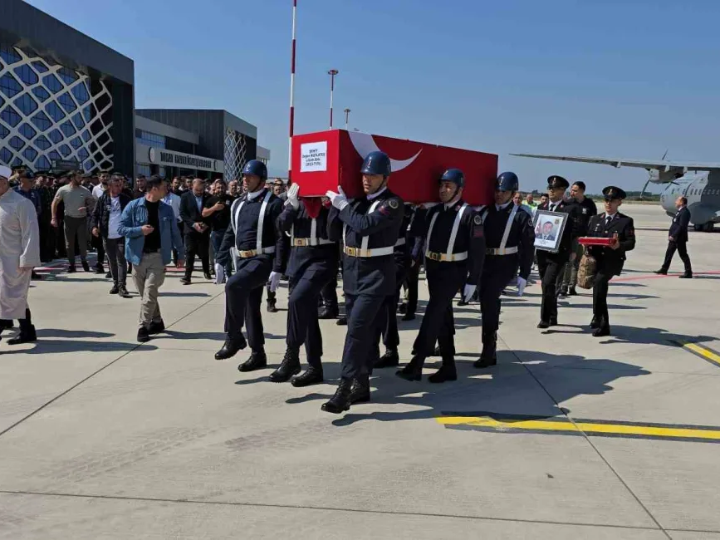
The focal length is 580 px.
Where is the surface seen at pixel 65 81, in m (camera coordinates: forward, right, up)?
(32.57, -16.58, 10.62)

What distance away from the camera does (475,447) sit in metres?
3.93

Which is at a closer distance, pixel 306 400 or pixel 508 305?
pixel 306 400

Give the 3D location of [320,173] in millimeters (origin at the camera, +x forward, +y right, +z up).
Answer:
(4852, -327, 811)

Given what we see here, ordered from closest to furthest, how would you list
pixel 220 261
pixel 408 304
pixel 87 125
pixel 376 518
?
pixel 376 518 → pixel 220 261 → pixel 408 304 → pixel 87 125

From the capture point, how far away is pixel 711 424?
447 centimetres

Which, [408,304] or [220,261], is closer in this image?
[220,261]

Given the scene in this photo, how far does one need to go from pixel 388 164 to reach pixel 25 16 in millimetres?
28452

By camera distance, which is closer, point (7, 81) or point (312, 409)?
point (312, 409)

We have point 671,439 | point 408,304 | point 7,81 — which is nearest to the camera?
point 671,439

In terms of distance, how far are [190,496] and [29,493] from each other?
0.88m

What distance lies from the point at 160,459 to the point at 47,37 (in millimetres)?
30788

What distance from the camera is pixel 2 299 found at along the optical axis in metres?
5.89

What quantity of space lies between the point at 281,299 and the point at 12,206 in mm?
4442

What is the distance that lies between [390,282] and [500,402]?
1.39 metres

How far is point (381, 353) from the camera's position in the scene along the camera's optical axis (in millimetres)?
6539

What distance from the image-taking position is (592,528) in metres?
2.96

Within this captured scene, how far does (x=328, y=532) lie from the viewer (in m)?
2.87

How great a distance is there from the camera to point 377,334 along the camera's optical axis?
4914 mm

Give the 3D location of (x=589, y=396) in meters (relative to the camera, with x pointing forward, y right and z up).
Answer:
(5.08, 2.02, -1.11)

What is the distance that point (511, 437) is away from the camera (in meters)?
4.12

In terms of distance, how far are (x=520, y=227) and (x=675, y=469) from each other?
3.10 meters

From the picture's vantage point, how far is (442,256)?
5.24 metres
